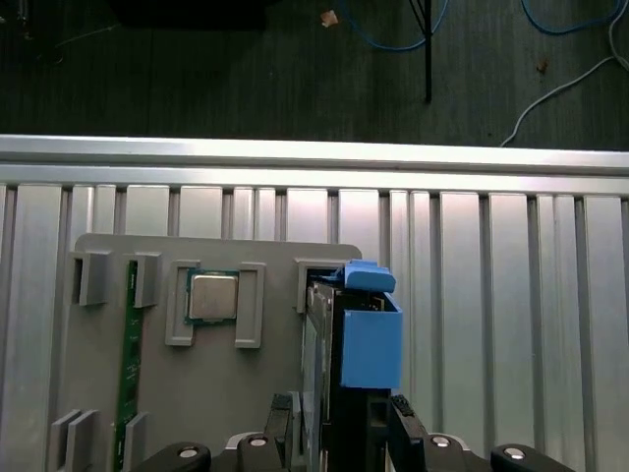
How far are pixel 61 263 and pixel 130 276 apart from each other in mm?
68

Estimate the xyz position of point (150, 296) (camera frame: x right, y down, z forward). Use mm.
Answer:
(-111, 38, 262)

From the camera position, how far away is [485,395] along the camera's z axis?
29.0 centimetres

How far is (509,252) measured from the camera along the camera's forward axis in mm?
299

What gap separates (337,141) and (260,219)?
35.22 inches

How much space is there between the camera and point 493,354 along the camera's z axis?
0.29m

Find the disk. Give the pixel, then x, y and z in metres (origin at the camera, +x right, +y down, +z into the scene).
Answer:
[369, 339], at (0.018, 0.033, 0.130)

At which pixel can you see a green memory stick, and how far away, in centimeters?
[124,365], 24.4 centimeters

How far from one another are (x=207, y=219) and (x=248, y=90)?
3.118 feet

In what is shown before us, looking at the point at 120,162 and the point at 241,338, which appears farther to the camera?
the point at 120,162

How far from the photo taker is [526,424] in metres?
0.29

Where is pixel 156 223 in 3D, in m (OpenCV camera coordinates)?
(-0.115, -0.012, 0.282)

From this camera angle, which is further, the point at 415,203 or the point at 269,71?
the point at 269,71

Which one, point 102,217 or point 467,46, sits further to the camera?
point 467,46

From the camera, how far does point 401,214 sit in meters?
0.30

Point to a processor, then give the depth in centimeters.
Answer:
[213, 298], 26.5 centimeters

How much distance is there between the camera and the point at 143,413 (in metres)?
0.26

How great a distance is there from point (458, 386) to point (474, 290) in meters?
0.07

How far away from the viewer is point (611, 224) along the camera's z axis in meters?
0.30

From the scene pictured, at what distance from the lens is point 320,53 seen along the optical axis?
1153mm
